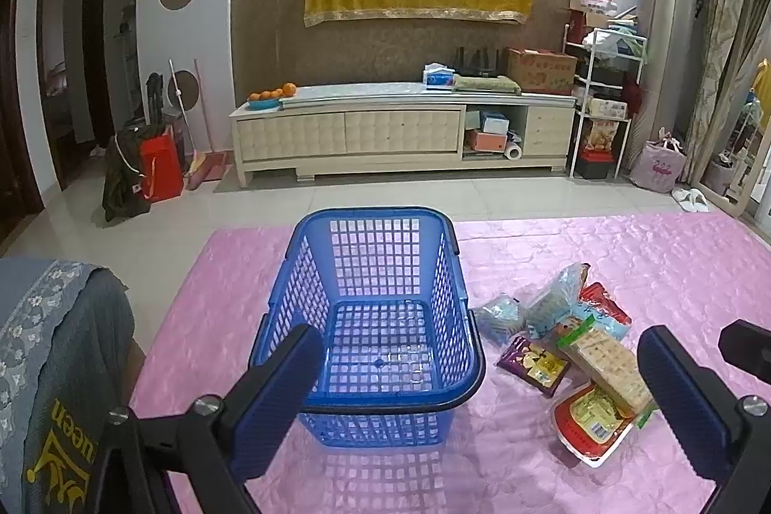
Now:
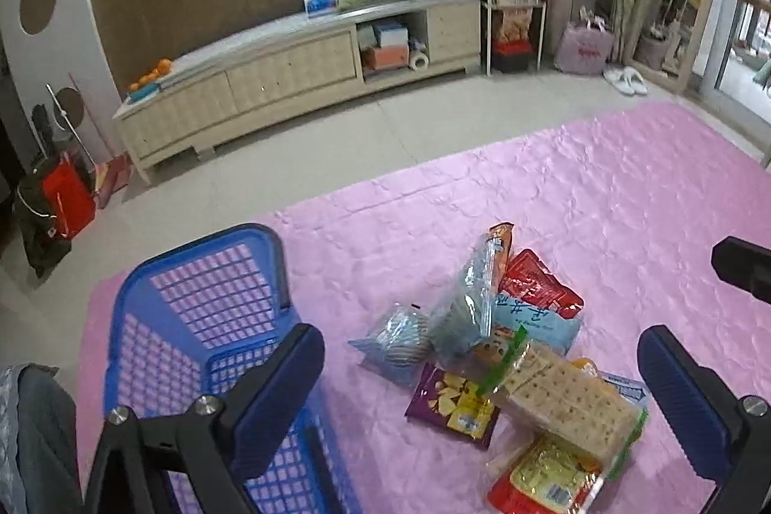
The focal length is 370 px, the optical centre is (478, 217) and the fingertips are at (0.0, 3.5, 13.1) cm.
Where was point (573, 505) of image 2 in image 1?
[609, 441]
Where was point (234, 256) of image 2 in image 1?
[406, 226]
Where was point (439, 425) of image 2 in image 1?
[520, 374]
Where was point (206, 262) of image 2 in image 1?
[380, 223]
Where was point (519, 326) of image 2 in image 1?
[588, 319]
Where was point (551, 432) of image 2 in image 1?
[603, 379]
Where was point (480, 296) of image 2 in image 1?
[570, 291]
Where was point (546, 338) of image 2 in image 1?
[606, 328]
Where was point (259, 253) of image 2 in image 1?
[427, 229]
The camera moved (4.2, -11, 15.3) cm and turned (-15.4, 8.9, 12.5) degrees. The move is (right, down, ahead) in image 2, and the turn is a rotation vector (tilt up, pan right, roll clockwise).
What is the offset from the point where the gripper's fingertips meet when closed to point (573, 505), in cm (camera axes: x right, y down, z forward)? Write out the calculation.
Match in image 1: (609, 441)
Lens distortion: too large to triangulate
Depth ≈ 20.4 cm
Right of the camera ≈ 7.0 cm
Down from the camera ≈ 21.2 cm
From the fingertips = (right, down, depth) − fingertips = (7.0, 21.2, 20.4) − (0.0, 3.5, 13.1) = (7.0, 17.7, 7.3) cm
Between the fingers? no
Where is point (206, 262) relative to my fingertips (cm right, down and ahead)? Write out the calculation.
Match in image 1: (380, 223)
Lens distortion: too large to triangulate
Depth ≈ 24.5 cm
Right of the camera ≈ -22.6 cm
Down from the camera ≈ 3.7 cm
From the fingertips = (right, down, depth) − fingertips = (-22.6, 3.7, 24.5) − (0.0, 3.5, 13.1) = (-22.6, 0.2, 11.4) cm
Between the fingers? no
